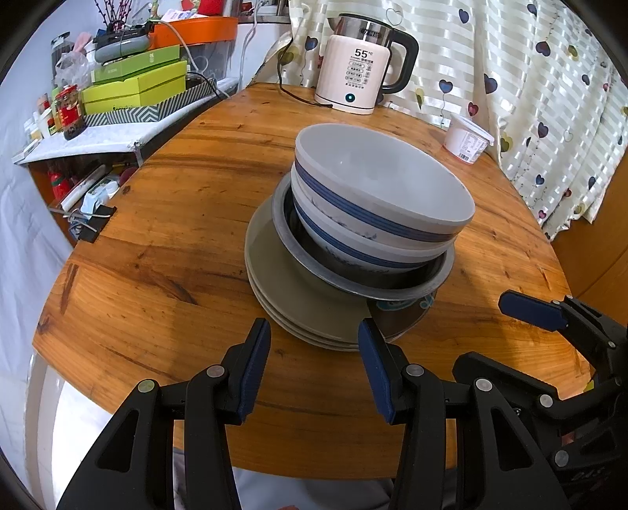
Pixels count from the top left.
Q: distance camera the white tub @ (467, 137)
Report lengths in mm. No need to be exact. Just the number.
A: 387
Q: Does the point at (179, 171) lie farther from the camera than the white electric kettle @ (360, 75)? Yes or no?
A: No.
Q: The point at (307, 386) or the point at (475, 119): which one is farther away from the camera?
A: point at (475, 119)
